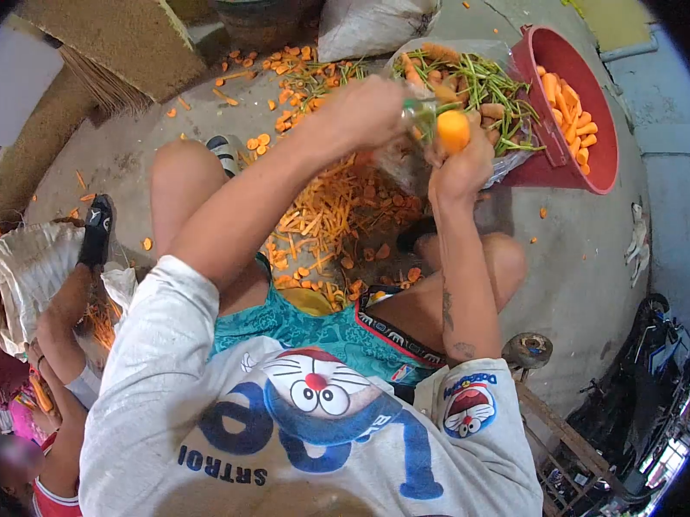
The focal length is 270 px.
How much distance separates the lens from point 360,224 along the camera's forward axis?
839 mm

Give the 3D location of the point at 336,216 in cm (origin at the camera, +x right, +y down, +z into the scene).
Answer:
(-2.5, -12.9, 81.4)

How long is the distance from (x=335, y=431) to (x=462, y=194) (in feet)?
0.895

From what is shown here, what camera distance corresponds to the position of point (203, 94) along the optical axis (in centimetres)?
67.4

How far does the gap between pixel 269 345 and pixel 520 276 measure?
0.405 m

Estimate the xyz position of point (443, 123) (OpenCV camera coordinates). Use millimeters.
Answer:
(103, -138, 233)

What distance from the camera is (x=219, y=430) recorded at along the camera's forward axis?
153mm

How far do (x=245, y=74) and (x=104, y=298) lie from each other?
1007mm

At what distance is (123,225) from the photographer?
2.282 feet

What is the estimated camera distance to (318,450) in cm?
19.1

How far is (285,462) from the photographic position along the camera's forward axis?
0.532ft

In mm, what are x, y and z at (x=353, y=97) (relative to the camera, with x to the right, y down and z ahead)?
(12, -168, 240)

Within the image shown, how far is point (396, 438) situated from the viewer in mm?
207

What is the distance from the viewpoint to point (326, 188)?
78.1 centimetres

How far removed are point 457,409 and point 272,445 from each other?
0.709 feet

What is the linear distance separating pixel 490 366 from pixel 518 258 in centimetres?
17.3

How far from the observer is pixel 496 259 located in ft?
1.133
